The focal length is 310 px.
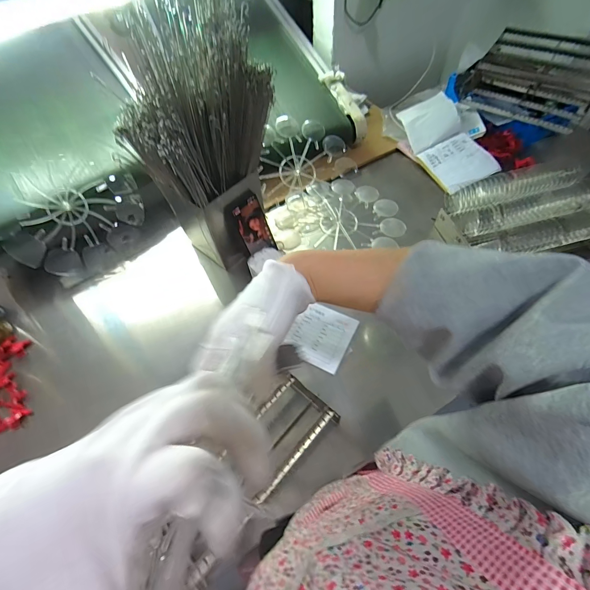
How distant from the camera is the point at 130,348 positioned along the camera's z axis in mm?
1438

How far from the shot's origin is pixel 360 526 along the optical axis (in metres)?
0.235

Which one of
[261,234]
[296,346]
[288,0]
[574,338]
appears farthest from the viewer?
[288,0]

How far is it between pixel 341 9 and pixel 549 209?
0.870m

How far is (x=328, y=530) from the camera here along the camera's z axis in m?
0.248

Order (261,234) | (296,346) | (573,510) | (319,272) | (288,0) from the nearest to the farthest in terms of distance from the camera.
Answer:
(573,510) < (319,272) < (296,346) < (261,234) < (288,0)

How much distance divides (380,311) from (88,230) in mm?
778

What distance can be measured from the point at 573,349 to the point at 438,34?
5.199 ft

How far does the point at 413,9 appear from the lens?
125.6 cm

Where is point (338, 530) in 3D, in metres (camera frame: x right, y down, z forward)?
(0.034, 0.182, 0.242)

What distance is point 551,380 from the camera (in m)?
0.197

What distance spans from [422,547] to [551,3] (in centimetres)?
149.5

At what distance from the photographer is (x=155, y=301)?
5.025 ft

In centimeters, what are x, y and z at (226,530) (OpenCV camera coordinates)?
(-2.5, 8.7, 11.6)

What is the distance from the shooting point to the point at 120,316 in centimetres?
142.1

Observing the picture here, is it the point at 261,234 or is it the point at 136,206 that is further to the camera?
the point at 136,206

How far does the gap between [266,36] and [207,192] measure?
781mm

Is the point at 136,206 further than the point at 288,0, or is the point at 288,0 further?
the point at 288,0

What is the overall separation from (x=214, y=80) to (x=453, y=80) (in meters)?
0.878

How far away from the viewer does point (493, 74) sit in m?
0.913

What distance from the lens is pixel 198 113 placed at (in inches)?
20.34

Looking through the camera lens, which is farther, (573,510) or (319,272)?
(319,272)

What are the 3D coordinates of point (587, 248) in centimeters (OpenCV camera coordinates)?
(67.6, -10.8, 72.3)
